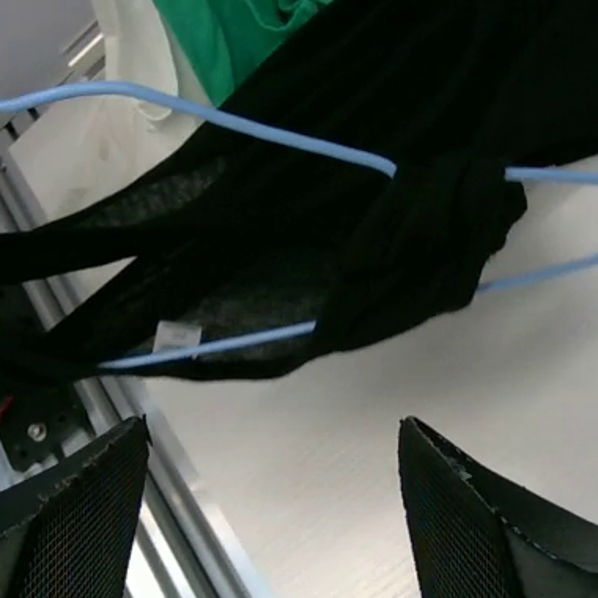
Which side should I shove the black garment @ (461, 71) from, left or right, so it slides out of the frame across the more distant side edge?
Right
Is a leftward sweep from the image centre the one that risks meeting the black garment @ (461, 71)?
No
